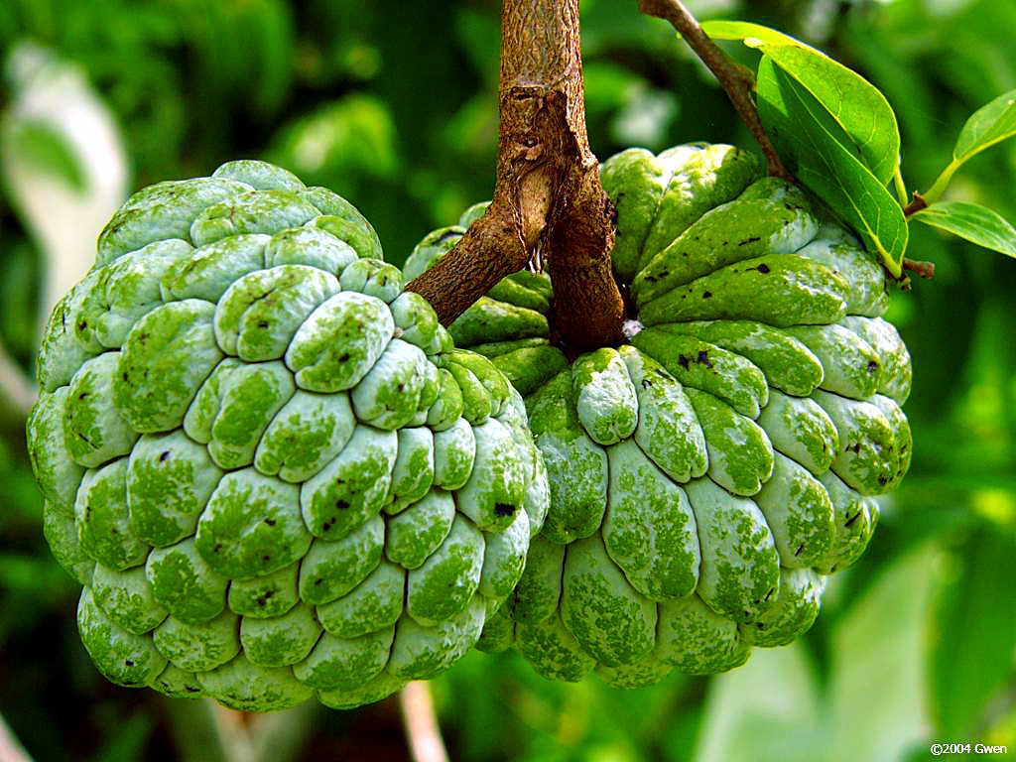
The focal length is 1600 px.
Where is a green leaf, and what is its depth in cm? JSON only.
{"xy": [829, 164], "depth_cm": 27.2}
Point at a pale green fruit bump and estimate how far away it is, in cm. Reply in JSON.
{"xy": [649, 526], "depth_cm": 25.5}
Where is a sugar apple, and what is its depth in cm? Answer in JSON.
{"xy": [271, 453], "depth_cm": 22.7}
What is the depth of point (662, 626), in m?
0.27
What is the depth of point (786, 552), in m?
0.26
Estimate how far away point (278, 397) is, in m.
0.23
